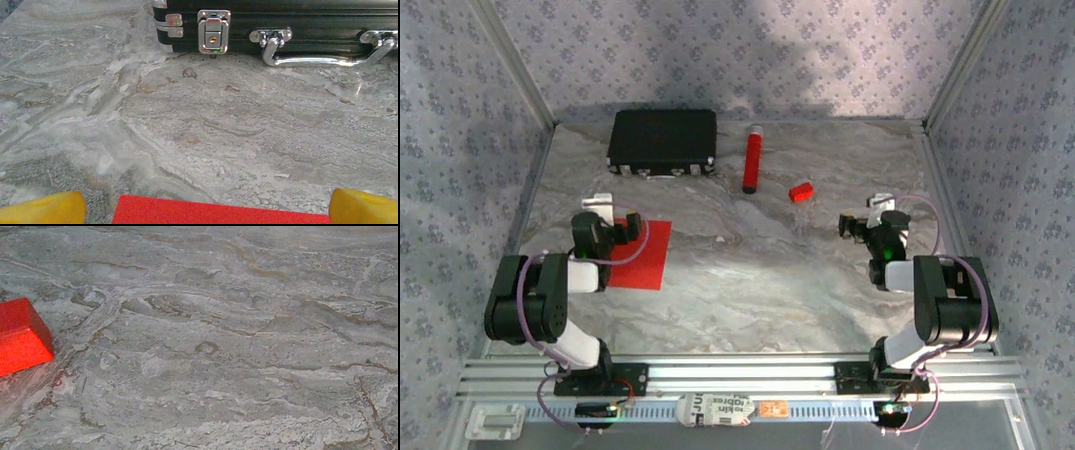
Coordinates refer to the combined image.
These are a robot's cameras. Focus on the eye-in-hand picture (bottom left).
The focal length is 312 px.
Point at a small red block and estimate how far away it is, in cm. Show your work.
Pixel: (15, 339)
Endpoints: (2, 303), (23, 370)
Span in pixels = √((23 - 2)² + (370 - 303)²) = 70 px
Real span ≈ 4.0 cm
Distance from the camera = focal length × real span / span in pixels = 312 × 4.0 / 70 = 17.8 cm
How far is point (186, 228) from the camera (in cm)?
29.0
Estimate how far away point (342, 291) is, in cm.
23.7
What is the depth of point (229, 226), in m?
0.294
